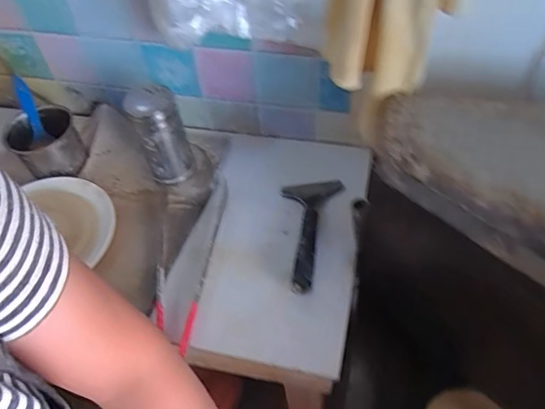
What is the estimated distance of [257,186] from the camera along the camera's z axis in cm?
77.1

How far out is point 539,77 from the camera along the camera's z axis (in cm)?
64.5

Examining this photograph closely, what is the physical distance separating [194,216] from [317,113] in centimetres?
27.4

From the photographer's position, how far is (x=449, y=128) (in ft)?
1.68

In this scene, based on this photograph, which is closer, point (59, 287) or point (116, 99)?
point (59, 287)

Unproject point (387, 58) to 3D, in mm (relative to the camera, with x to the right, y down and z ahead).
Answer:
(147, -187, 580)

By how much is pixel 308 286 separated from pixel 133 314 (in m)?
0.28

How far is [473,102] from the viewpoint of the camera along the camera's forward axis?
21.38 inches

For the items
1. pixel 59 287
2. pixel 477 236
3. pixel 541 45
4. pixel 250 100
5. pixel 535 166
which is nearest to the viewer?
pixel 59 287

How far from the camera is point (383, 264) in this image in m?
0.62

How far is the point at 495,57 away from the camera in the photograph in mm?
644

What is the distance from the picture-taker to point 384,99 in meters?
0.55

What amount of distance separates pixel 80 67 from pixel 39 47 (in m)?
0.08

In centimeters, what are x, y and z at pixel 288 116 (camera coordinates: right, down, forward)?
(2.9, -15.6, 80.5)

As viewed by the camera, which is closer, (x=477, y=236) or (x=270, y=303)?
(x=477, y=236)

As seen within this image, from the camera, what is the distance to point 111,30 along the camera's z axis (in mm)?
762

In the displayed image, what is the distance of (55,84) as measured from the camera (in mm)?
890

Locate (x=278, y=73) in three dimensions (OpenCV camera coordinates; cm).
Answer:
(1.0, -21.5, 74.2)

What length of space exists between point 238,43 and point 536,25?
407 mm

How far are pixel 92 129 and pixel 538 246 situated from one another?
761 mm

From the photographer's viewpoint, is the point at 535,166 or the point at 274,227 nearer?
the point at 535,166

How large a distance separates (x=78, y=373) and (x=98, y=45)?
62.6 cm

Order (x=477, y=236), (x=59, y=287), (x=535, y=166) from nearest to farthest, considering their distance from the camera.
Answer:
(x=59, y=287) < (x=477, y=236) < (x=535, y=166)
